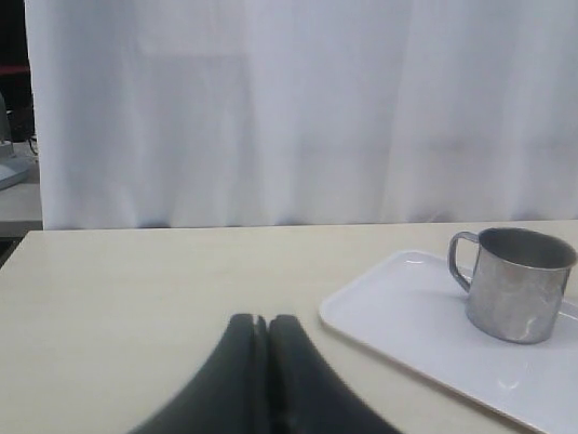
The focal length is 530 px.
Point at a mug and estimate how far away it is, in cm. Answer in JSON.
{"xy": [515, 289], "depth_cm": 46.4}
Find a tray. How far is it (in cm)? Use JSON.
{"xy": [556, 386], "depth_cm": 43.9}
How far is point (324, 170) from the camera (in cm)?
69.1
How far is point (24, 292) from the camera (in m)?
0.571
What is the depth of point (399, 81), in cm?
64.3
